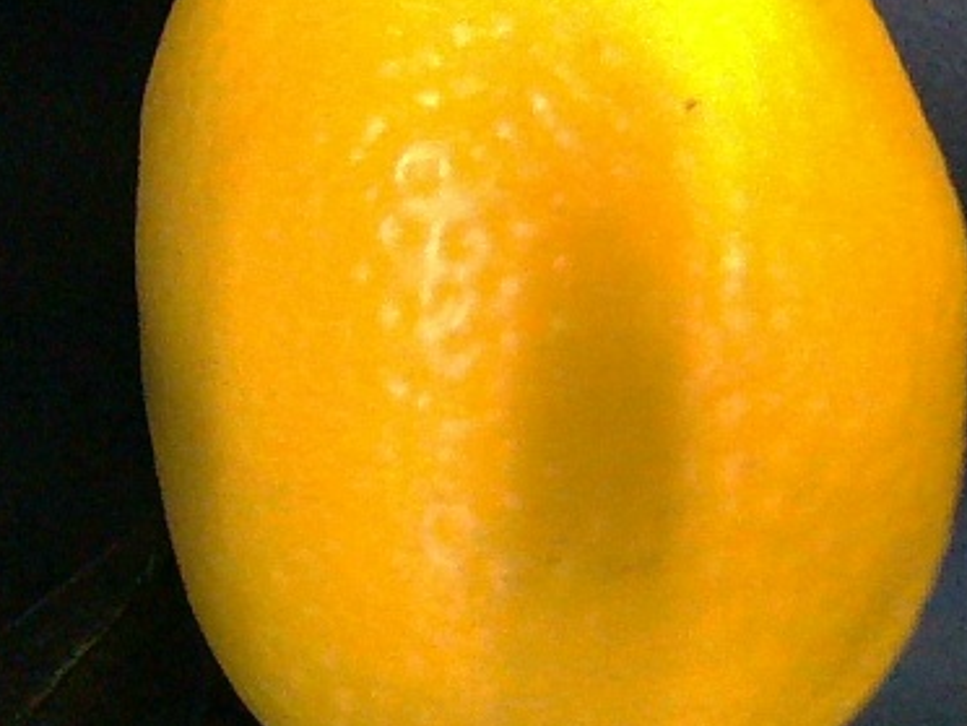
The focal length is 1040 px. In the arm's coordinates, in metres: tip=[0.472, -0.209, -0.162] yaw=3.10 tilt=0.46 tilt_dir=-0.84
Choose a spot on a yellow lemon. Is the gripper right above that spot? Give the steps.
Yellow lemon: at (554, 274)
Going straight down, the gripper lands at: (651, 526)
Gap right in the image ≈ 0.003 m
Gap up in the image ≈ 0.031 m
Image right, in the arm's axes = (cos(yaw), sin(yaw)) = (cos(3.10), sin(3.10)) = (-0.999, 0.042)
Image up, in the arm's axes = (-sin(yaw), cos(yaw)) = (-0.042, -0.999)
Move = gap right × image right + gap up × image up = 0.003 × (-0.999, 0.042) + 0.031 × (-0.042, -0.999) = (-0.004, -0.031) m
New position = tip + move = (0.472, -0.209) + (-0.004, -0.031) = (0.468, -0.240) m
Length of the move = √((-0.004)² + (-0.031)²) = 0.031 m
Lined up (within 0.02 m)? 0.031 ≥ 0.02, so no
